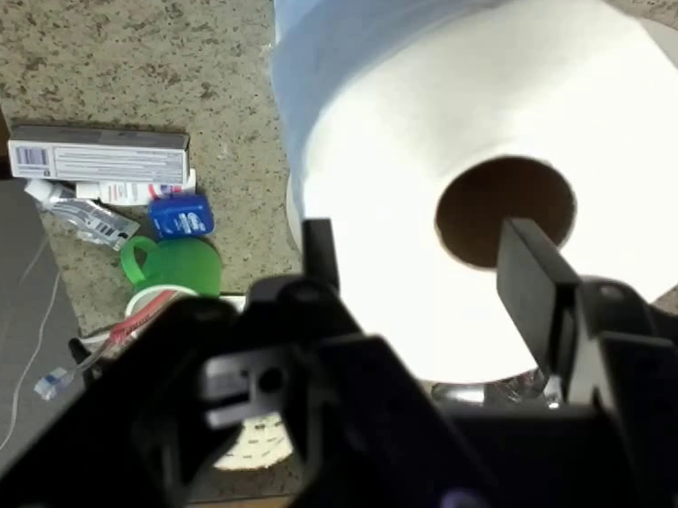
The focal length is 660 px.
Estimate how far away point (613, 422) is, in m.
0.088
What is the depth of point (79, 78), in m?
0.538
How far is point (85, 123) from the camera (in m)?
0.557
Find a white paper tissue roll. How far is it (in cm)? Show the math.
Position in the image: (515, 111)
Opposite edges: (303, 211), (638, 23)
Span in the image = sqrt((638 - 303)**2 + (211 - 23)**2) = 384 px
True span ~ 10.4 cm
Distance from the camera = focal length * true span / span in the image = 660 * 10.4 / 384 = 17.9 cm
